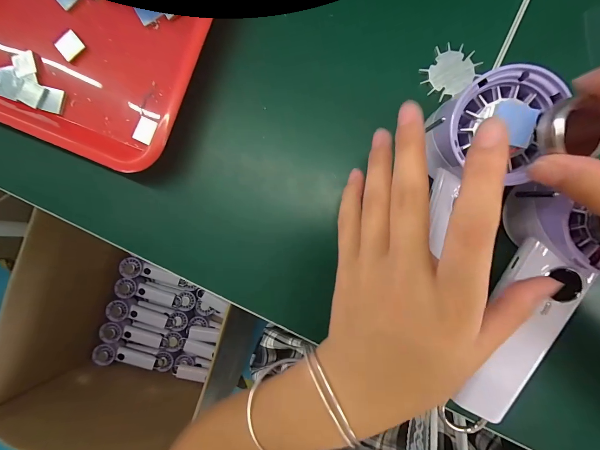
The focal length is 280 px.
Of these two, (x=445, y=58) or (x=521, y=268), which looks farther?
(x=445, y=58)

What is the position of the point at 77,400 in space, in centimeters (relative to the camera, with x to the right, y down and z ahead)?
(-50.4, 39.7, 62.6)

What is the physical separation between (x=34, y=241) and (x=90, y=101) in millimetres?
464

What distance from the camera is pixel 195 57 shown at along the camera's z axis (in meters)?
0.212

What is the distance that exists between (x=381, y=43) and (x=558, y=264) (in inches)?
21.31

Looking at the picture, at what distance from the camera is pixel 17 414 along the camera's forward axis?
52.4cm

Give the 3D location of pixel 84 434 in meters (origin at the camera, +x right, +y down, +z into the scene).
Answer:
(-0.506, 0.490, 0.649)

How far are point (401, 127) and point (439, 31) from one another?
0.530m

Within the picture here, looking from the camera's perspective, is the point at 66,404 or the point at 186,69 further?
the point at 66,404

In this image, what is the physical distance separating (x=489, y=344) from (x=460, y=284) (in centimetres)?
5.0

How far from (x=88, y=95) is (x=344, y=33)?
476 mm

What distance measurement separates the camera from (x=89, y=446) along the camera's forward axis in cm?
66.0

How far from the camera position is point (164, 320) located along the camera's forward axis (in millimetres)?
809

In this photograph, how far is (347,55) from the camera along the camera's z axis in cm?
55.5

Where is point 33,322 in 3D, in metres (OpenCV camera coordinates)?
(-0.540, 0.198, 0.561)

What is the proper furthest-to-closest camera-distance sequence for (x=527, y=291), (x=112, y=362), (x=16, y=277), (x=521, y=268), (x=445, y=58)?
1. (x=112, y=362)
2. (x=16, y=277)
3. (x=445, y=58)
4. (x=521, y=268)
5. (x=527, y=291)

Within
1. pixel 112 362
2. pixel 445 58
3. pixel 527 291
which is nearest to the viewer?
pixel 527 291

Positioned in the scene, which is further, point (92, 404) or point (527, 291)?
point (92, 404)

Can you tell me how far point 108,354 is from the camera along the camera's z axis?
72.6 centimetres

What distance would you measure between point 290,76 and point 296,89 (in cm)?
2.9

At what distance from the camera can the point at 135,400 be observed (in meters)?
0.752

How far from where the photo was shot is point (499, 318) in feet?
0.479

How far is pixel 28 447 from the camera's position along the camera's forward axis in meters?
0.552
